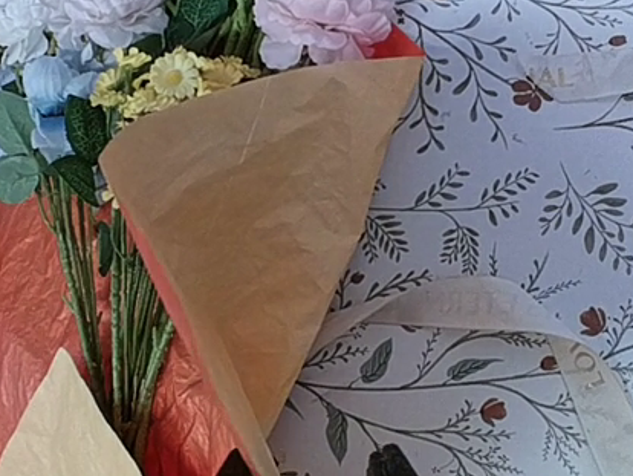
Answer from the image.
[request] Can you tell how far the surface at (564,247) is from the camera? Use a full sentence.
[reply] Measured from the camera, the surface at (564,247) is 20 cm away.
[request] What is the true 3D distance from the surface at (543,412) to the surface at (20,117)? Use a full sentence.
[reply] The distance separating the surface at (543,412) and the surface at (20,117) is roughly 34 cm.
[request] Calculate the distance from the surface at (20,312) to the surface at (624,97). Use a full sentence.
[reply] In the real scene, the surface at (20,312) and the surface at (624,97) are separated by 42 cm, point to point.
[request] Give me the depth of the surface at (20,312). Use a full sentence.
[reply] From the lens, the surface at (20,312) is about 36 cm away.
[request] Nearer to camera: the surface at (543,412), or the surface at (199,449)? Use a full sentence.
[reply] Of the surface at (543,412) and the surface at (199,449), the one in front from the camera's view is the surface at (543,412).
[request] how far the surface at (199,449) from the surface at (564,247)
Use a full sentence.
[reply] Taking depth into account, the surface at (199,449) and the surface at (564,247) are 21 cm apart.
[request] Depth reading at the surface at (500,365)? Use a full sentence.
[reply] The distance from the camera to the surface at (500,365) is 21 cm.
